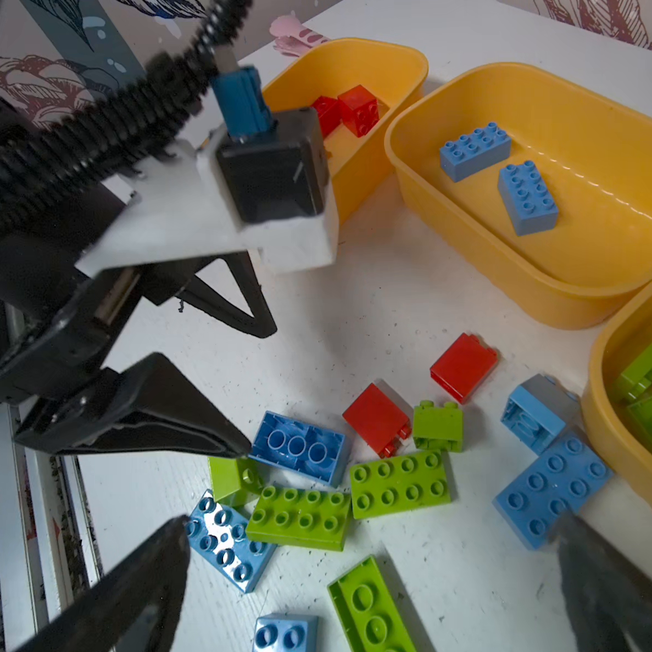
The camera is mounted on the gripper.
Ranking the objects by how close they appear to the image's bottom edge, closest first, does the small green brick at column 400, row 484 rank above the small red lego at column 466, row 362?
yes
Does a band rising from the image's bottom edge touch the small green brick at column 400, row 484 before it touches the small red lego at column 466, row 362?
yes
Pushing it away from the image centre, which direction does the small red lego at column 466, row 362 go: left or right?
right
